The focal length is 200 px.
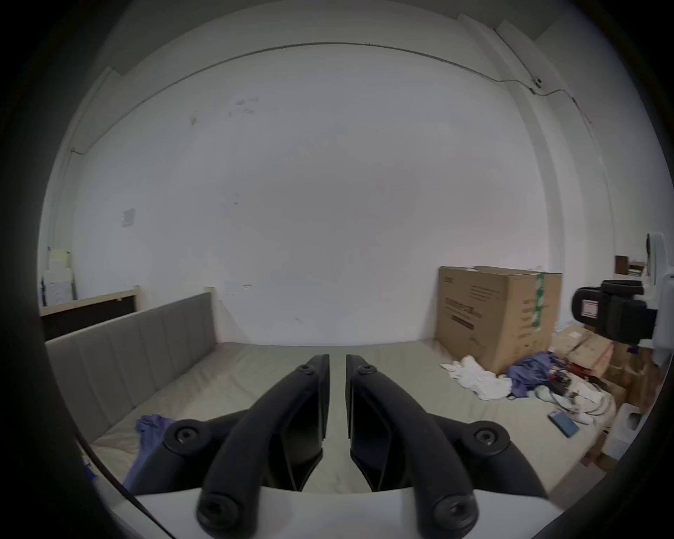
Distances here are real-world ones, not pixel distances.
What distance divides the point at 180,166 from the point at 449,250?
2.130 meters

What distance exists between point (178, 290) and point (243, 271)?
604 millimetres

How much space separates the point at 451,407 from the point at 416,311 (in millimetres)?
733

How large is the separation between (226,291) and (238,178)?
29.96 inches

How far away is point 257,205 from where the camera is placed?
1.166 m

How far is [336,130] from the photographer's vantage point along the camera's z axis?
114.3cm

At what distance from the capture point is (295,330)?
1218mm

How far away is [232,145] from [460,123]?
180.7 cm

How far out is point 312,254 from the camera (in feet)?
3.918

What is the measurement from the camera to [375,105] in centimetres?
113.0

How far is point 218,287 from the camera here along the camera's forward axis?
1.188 metres

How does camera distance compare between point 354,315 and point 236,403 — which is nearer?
point 236,403

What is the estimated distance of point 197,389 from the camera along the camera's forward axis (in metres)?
0.627

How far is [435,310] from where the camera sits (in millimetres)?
1241

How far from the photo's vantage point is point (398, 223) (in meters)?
1.195

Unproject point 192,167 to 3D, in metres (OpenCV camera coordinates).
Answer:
(-1.110, -0.790, 1.128)

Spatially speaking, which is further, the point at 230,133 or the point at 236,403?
the point at 230,133

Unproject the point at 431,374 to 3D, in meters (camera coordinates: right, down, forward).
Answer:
(0.449, 0.499, 0.803)

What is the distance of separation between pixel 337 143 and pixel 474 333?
1386mm

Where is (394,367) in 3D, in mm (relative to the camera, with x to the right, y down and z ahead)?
(289, 494, 906)
